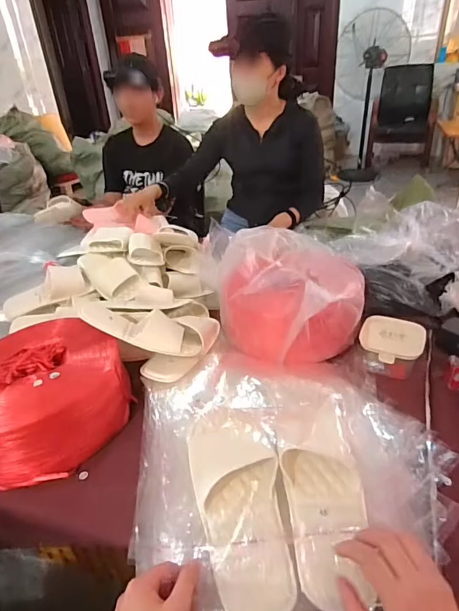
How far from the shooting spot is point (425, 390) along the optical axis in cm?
72.4

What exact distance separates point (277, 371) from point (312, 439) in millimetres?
223

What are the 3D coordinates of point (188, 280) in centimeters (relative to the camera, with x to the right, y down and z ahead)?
(-10.5, -6.5, 104.2)

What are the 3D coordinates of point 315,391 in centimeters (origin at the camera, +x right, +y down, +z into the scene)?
(14.1, 14.3, 66.3)

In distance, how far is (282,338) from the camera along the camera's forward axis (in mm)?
763

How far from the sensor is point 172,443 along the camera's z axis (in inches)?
23.23

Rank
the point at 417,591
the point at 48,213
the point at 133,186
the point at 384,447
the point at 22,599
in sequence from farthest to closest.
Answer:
the point at 133,186
the point at 48,213
the point at 22,599
the point at 384,447
the point at 417,591

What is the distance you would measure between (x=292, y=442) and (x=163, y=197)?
110.5 centimetres

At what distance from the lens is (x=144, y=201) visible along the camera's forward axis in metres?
1.328

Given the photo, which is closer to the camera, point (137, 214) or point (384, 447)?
point (384, 447)

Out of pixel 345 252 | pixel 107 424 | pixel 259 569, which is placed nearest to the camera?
pixel 259 569

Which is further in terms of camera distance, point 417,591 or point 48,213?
point 48,213

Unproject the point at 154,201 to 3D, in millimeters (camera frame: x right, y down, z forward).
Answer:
(-255, -357, 1371)

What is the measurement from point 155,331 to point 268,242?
0.336 metres

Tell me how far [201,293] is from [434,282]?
22.41 inches

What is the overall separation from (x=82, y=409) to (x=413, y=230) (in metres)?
0.762

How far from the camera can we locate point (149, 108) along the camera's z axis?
177.1 centimetres

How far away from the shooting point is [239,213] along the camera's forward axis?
65.16 inches

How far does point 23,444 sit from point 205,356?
347 mm

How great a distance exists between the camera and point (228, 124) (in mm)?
1505

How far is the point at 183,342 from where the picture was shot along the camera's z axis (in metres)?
0.779

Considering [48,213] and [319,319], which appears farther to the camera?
[48,213]

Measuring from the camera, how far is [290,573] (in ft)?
1.485
